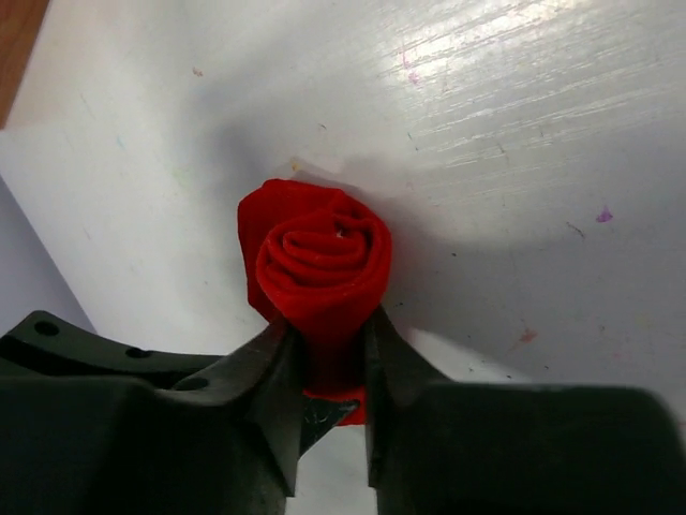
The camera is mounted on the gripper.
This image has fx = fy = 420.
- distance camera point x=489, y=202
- 106 millimetres
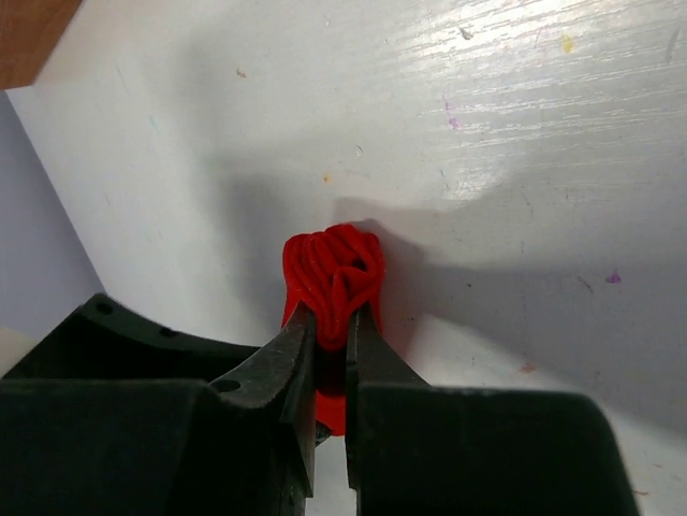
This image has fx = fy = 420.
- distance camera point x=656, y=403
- 104 millimetres
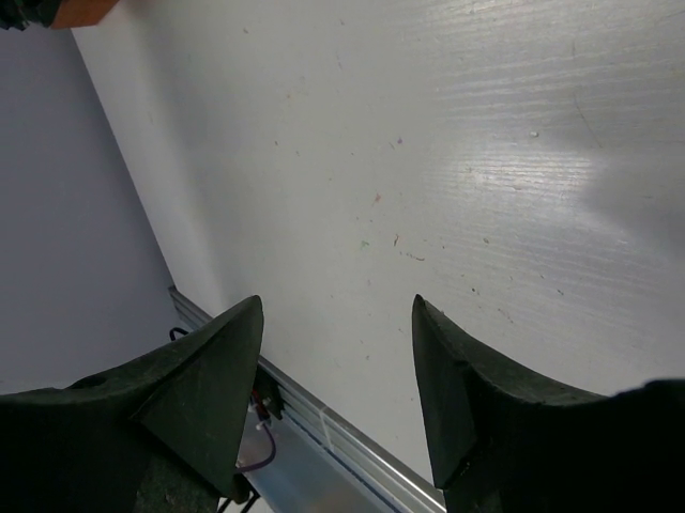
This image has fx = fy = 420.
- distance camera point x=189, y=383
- 83 millimetres
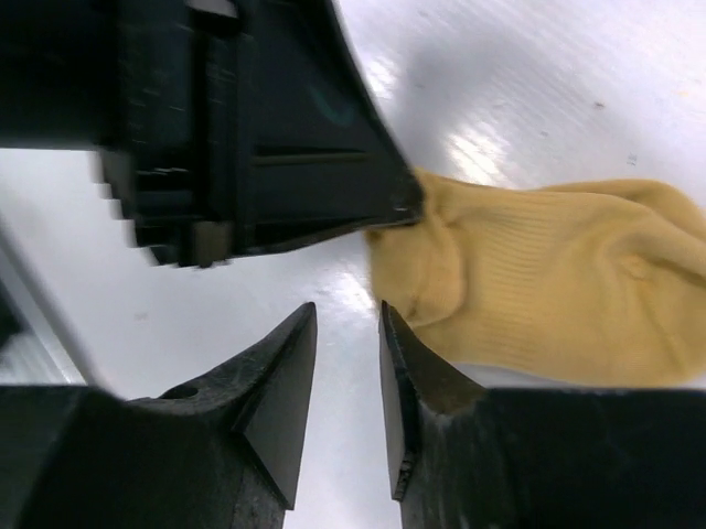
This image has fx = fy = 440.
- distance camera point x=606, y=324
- 160 millimetres
